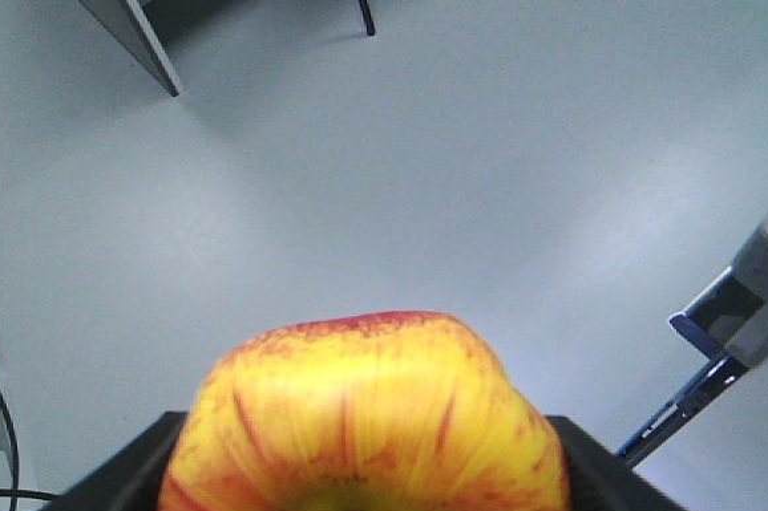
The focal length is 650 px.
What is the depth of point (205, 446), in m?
0.096
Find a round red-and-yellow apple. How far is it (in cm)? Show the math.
Pixel: (366, 485)
Edges: (165, 474), (566, 474)
Size in the image = 566 - 165 = 401 px
Physical size: about 6.0 cm
Distance = focal length * physical size / size in the image = 650 * 6.0 / 401 = 9.7 cm
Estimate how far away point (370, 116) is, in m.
1.474
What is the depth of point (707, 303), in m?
0.548
